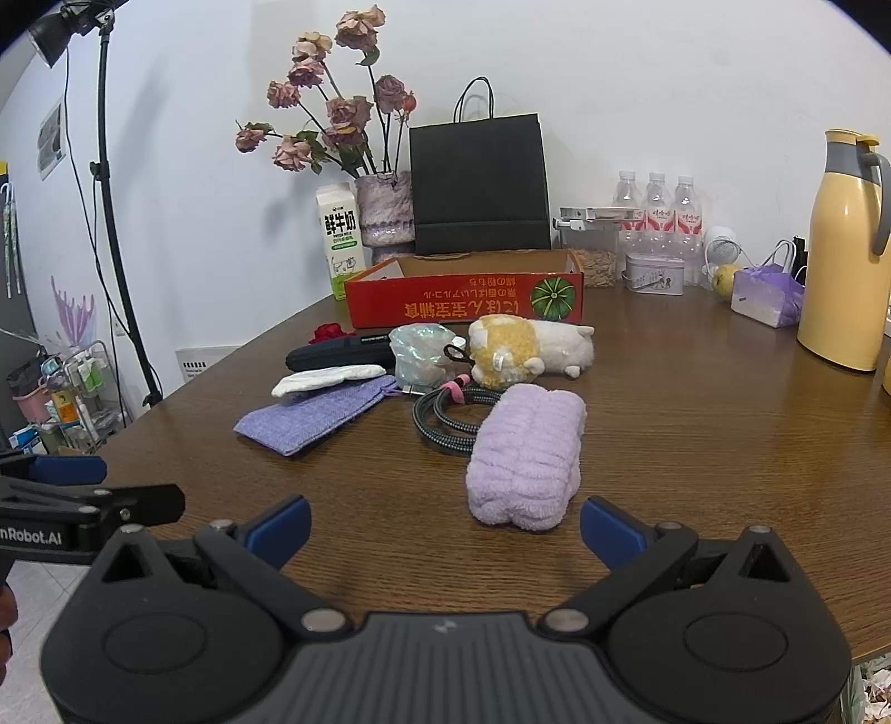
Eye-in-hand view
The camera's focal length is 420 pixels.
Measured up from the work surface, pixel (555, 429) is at 2 inches.
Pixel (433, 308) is 1 inch above the work surface.
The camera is 7 inches above the work surface.
